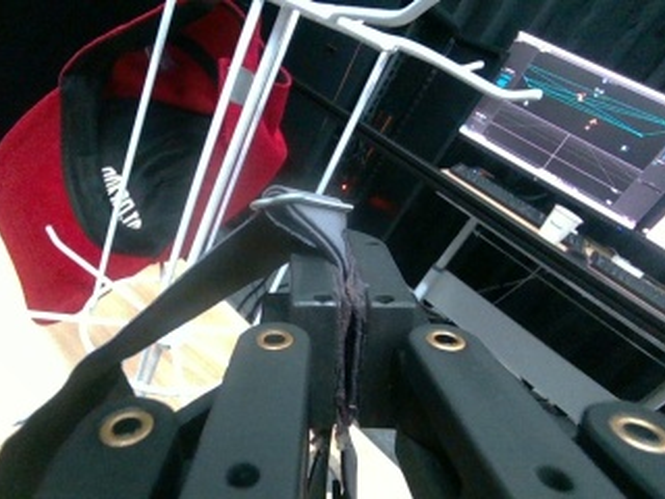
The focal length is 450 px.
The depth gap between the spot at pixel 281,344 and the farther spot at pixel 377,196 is 2.03 meters.
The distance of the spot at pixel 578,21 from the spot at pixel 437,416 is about 2.00 meters.
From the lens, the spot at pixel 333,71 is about 1.66 meters away.
